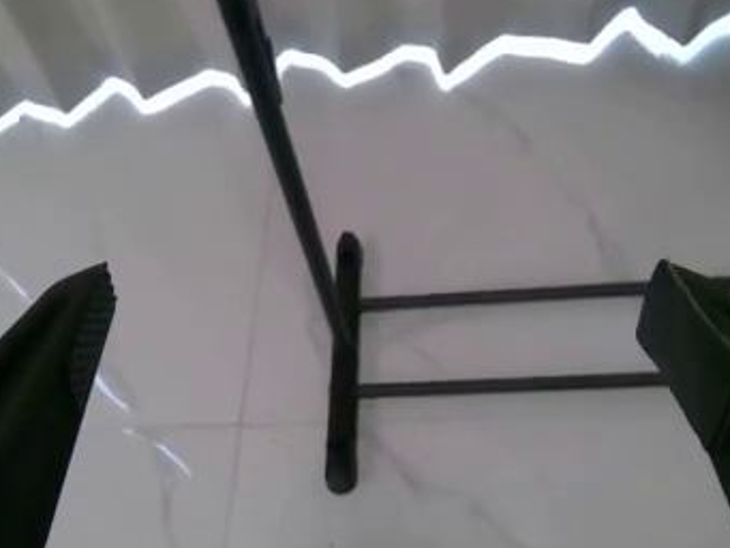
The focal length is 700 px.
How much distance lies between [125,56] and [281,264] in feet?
1.580

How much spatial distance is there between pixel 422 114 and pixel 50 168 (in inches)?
27.14

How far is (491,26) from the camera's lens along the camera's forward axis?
3.998 ft

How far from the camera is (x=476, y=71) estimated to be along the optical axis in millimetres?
1273

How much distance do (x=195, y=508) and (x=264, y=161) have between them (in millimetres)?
601

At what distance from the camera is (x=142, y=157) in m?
1.253

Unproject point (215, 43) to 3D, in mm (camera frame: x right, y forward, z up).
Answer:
(-260, 1202, 396)

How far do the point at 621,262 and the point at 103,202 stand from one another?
0.856 meters

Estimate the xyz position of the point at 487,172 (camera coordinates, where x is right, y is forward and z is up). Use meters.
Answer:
(0.195, 1.155, 0.164)

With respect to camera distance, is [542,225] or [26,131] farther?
[26,131]

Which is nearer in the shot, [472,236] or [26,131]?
[472,236]

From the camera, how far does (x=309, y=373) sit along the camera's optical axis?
3.212 ft

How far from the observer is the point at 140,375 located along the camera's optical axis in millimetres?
1009

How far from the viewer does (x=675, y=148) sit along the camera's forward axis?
1.136 meters

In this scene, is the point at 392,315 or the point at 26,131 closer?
the point at 392,315

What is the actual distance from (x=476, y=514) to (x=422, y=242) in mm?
422

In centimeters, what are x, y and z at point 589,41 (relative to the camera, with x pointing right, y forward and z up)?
(38.5, 124.5, 40.1)

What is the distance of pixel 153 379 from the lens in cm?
100.2

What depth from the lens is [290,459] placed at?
909mm

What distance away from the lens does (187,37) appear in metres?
1.211

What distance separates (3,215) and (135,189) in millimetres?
251
